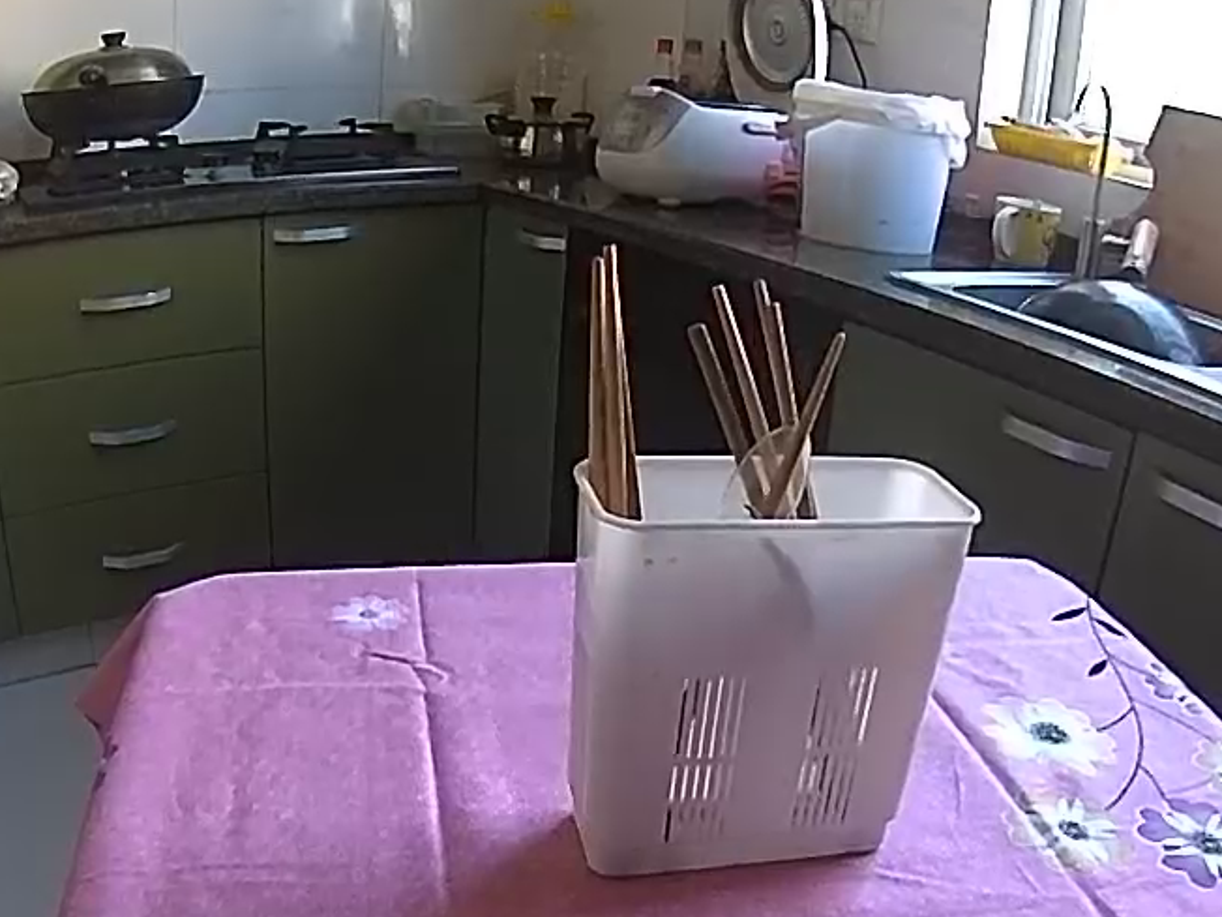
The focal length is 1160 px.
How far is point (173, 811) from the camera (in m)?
0.473
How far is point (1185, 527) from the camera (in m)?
0.940
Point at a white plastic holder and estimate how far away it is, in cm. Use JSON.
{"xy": [754, 668], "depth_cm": 42.0}
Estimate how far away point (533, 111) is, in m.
2.217
